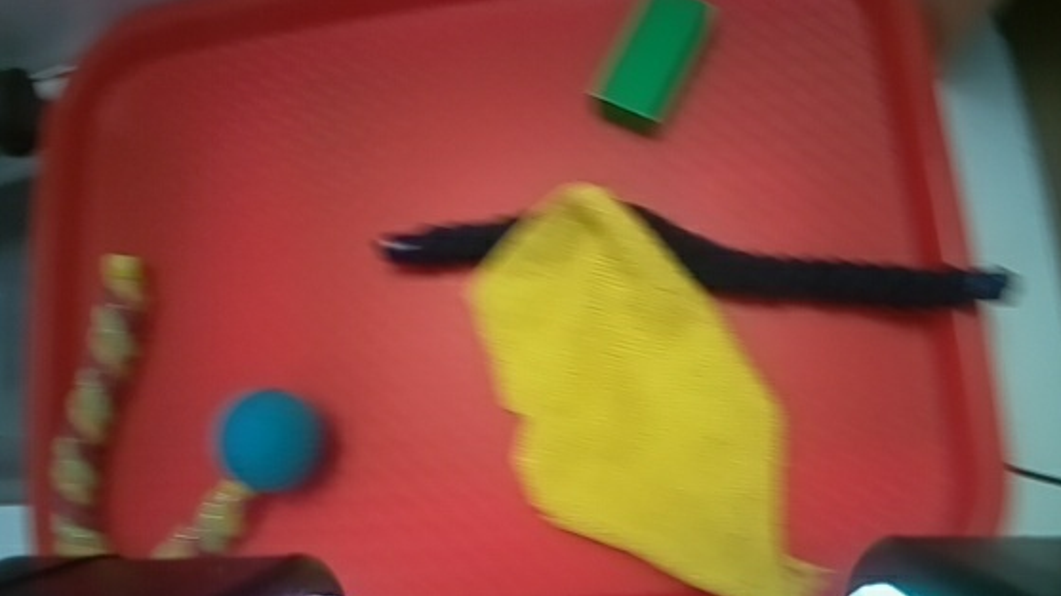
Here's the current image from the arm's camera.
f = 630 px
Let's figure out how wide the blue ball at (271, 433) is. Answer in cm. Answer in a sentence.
My estimate is 4.9 cm.

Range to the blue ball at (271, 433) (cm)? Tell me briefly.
29.4 cm.

